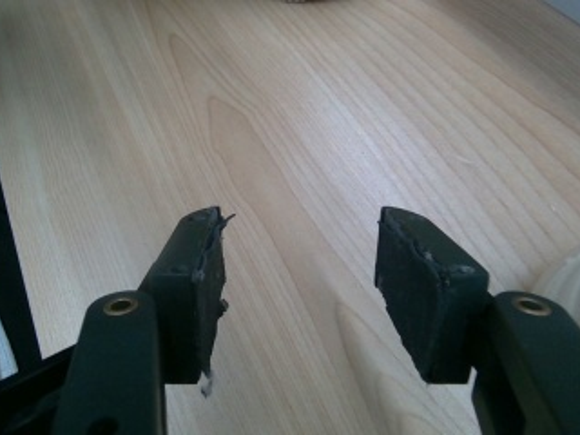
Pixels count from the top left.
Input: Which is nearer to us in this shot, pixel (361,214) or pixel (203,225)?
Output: Pixel (203,225).
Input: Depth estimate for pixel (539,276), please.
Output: Approx. 6.1 inches.
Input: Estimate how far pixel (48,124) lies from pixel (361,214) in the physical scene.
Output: Approx. 7.5 inches.
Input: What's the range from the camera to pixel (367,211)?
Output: Approx. 6.9 inches.
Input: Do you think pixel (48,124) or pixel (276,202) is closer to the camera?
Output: Pixel (276,202).
